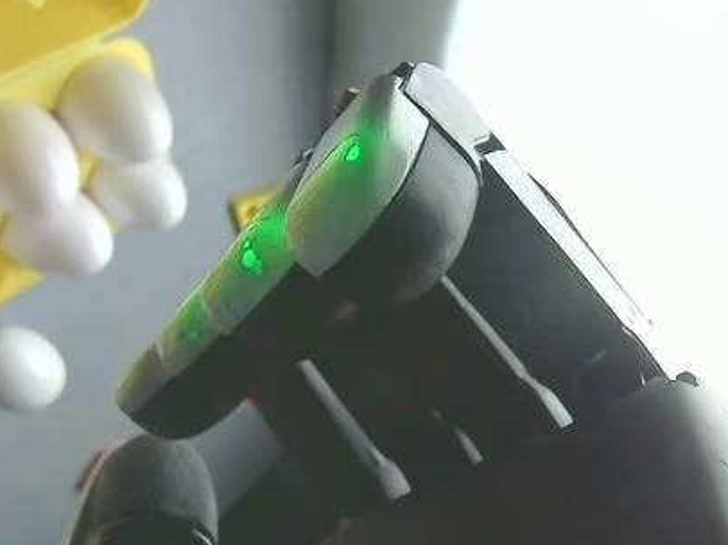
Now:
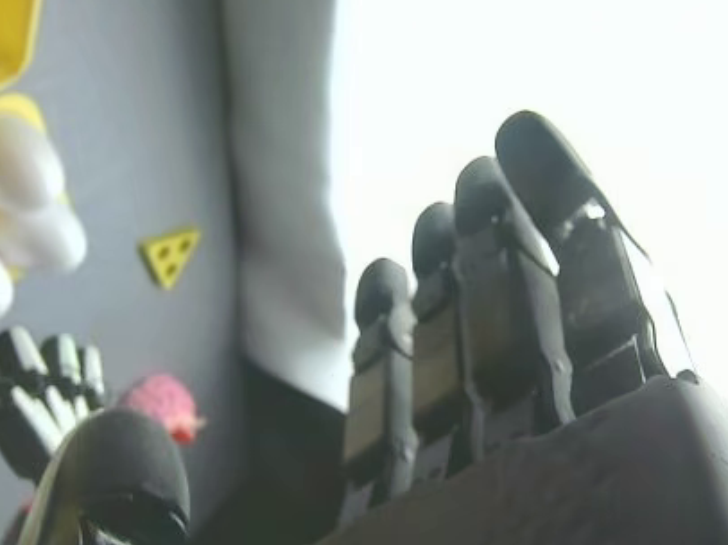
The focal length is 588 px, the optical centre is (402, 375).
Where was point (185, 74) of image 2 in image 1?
[293, 25]
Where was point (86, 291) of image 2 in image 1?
[176, 246]
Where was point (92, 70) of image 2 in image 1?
[202, 16]
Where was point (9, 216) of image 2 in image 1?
[113, 167]
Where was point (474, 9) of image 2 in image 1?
out of view
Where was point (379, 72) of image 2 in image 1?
[501, 33]
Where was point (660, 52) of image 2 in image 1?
out of view
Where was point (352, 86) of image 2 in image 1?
[468, 47]
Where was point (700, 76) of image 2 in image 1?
out of view
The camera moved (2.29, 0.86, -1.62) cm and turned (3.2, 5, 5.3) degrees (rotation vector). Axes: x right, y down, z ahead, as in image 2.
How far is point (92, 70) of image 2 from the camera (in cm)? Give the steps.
In image 1: (202, 16)
Lens distortion: small
Without the rotation = (202, 16) rotated by (-3.2, -5, -5.3) degrees = (119, 70)
Shift in x = 119 − 92 = 27 px
Pixels from centre = 119 − 402 = -283 px
Depth = (focal length × move right − pixels from centre × move ahead) / shift = (588 × 2.29 − (-283) × (-1.62)) / 27 = (1346.52 − 458.46) / 27 = 888.06 / 27 = 32.9 cm
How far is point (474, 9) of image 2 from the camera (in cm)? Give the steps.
In image 1: out of view, so can't triangulate
Estimated depth ≈ 31.3 cm
